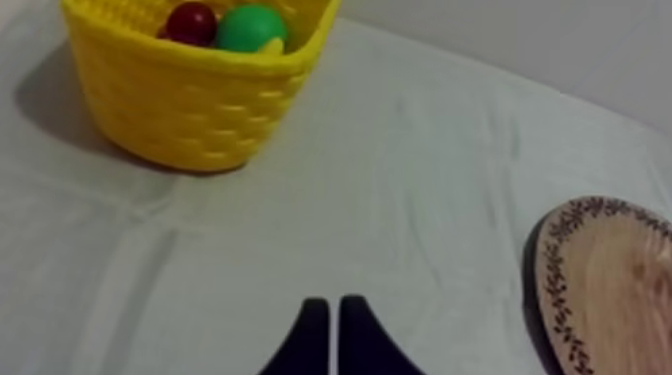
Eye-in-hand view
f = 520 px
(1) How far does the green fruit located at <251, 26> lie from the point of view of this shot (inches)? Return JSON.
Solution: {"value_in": 17}
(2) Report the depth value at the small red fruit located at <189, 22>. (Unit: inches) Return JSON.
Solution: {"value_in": 17}
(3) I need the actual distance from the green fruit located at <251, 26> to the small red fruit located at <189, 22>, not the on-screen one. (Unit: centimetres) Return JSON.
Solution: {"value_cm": 6}
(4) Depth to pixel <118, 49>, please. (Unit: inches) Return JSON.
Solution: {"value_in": 11}
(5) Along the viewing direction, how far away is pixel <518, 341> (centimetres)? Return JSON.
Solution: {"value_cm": 33}
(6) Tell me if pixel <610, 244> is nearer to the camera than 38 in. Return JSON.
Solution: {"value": true}
